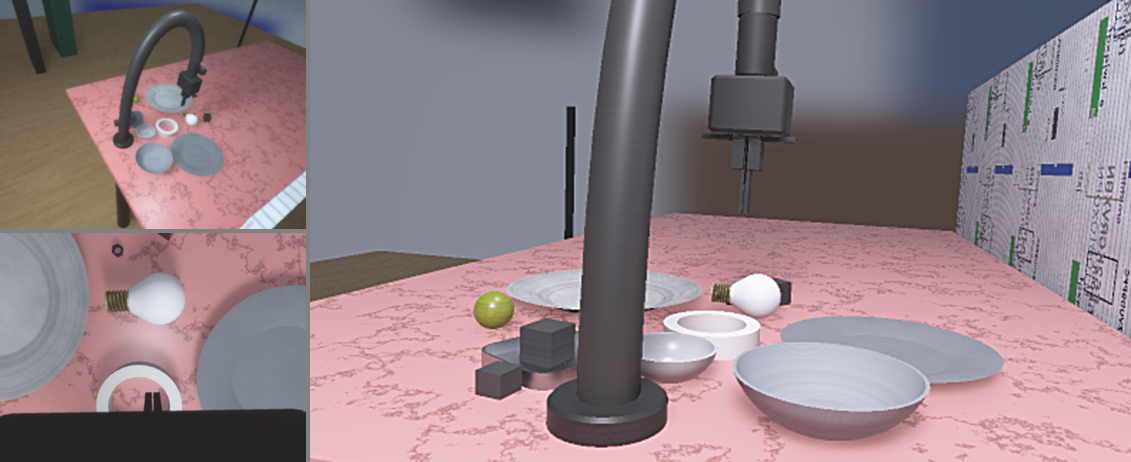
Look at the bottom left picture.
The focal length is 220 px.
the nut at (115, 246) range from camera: 26.9 centimetres
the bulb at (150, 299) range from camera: 22.6 centimetres
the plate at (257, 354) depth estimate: 28.4 centimetres
